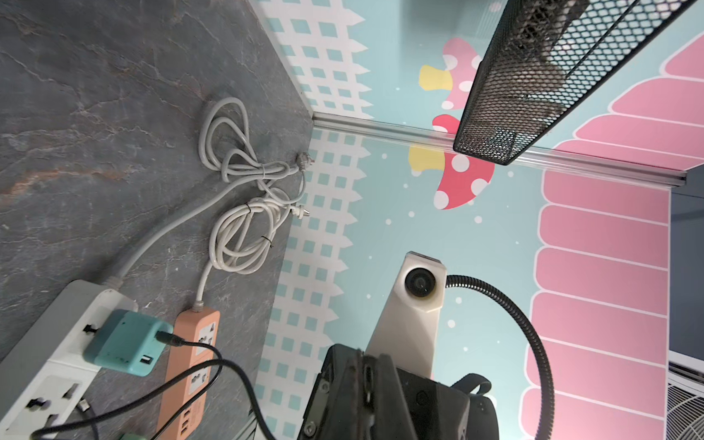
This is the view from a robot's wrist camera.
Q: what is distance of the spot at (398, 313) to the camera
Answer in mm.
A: 196
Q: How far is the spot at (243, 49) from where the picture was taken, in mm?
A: 407
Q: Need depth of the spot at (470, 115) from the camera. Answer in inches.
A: 12.8
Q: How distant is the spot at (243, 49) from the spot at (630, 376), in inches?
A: 39.1
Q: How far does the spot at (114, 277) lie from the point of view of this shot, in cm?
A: 27.0
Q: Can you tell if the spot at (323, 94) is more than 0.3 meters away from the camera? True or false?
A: True.
